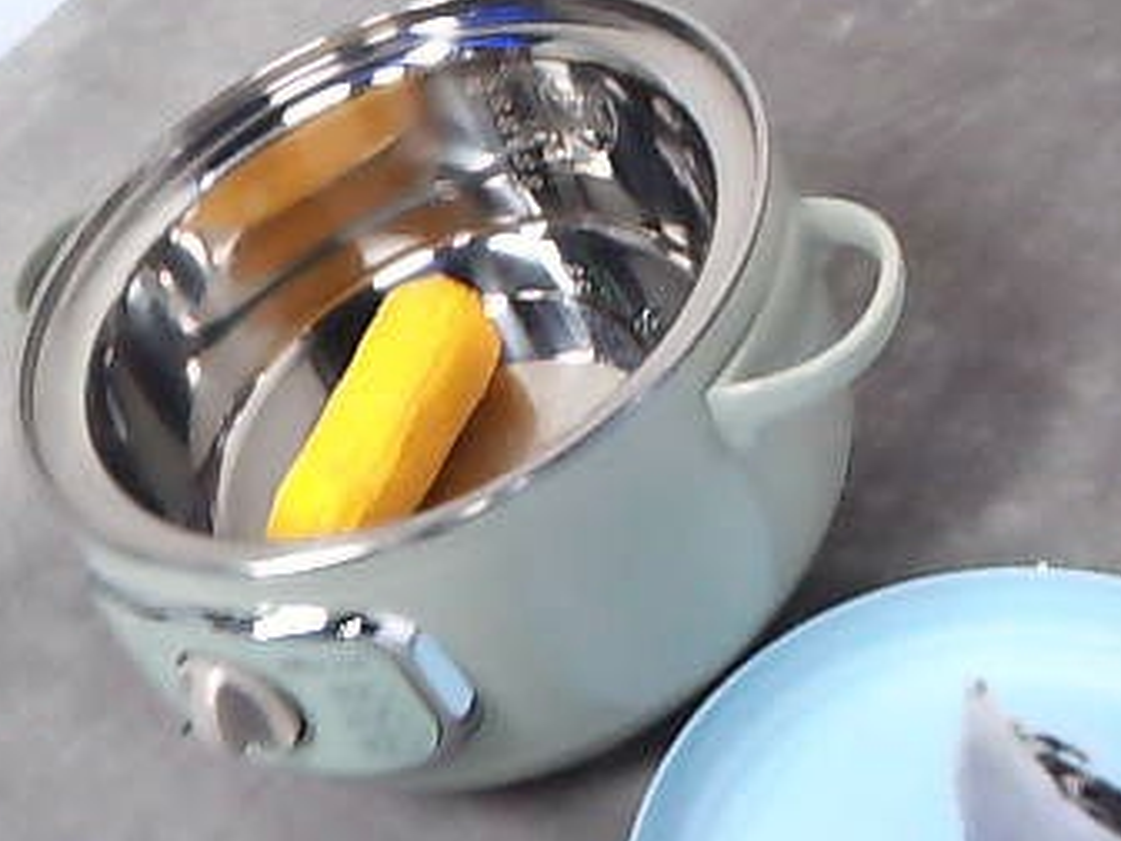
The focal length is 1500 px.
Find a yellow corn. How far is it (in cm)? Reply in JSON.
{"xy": [422, 365], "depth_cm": 48.3}
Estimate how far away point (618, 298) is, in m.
0.527
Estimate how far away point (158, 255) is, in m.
0.512
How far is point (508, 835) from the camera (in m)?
0.459
